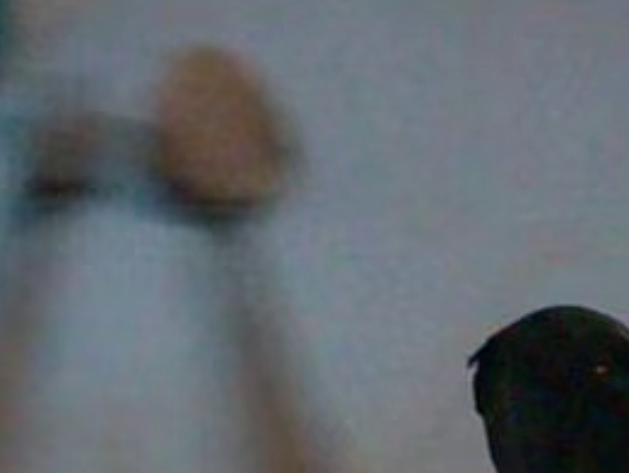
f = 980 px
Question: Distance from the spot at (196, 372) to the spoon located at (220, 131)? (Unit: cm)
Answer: Close to 10.8 centimetres.

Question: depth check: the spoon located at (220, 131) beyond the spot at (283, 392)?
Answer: Yes.

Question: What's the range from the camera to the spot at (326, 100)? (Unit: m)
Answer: It's 0.315 metres away.

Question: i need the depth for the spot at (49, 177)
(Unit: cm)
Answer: Roughly 26.1 centimetres from the viewpoint.

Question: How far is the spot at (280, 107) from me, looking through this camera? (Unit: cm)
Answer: Around 30.5 centimetres.

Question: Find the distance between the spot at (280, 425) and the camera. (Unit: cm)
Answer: Close to 18.3 centimetres.

